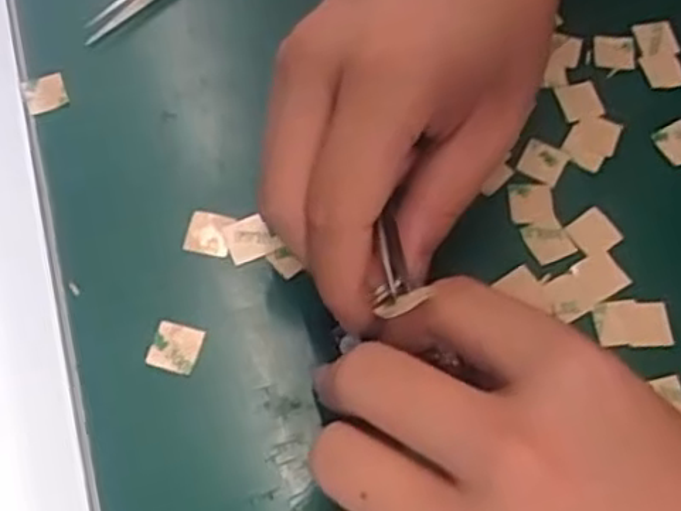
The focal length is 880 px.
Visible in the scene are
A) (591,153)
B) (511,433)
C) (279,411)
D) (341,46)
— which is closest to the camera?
(511,433)

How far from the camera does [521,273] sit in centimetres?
30.5

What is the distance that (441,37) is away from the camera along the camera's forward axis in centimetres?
23.6

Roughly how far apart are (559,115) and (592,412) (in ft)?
0.516

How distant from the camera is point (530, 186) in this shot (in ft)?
1.047

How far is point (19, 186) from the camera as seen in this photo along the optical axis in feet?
1.777

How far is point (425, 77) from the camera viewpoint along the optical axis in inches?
9.14

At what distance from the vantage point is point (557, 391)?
20.5 centimetres

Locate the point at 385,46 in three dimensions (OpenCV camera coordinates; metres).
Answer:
(0.012, -0.055, 0.229)

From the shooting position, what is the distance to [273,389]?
284 mm

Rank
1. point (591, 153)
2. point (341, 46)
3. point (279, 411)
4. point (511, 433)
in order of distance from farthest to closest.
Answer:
1. point (591, 153)
2. point (279, 411)
3. point (341, 46)
4. point (511, 433)

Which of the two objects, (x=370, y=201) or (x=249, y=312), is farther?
(x=249, y=312)

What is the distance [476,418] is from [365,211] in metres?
0.065

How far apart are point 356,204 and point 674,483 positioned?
10.3 cm

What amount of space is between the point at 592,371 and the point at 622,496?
28mm

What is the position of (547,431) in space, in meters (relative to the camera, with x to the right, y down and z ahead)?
(0.046, 0.039, 0.200)

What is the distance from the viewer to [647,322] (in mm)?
301

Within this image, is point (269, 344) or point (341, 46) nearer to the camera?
point (341, 46)

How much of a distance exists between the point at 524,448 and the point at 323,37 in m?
0.119

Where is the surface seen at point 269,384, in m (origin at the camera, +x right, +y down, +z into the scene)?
(-0.023, 0.041, 0.285)

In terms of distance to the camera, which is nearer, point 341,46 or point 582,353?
point 582,353

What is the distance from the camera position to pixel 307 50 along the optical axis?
9.52 inches

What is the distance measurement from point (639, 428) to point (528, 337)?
0.032 meters
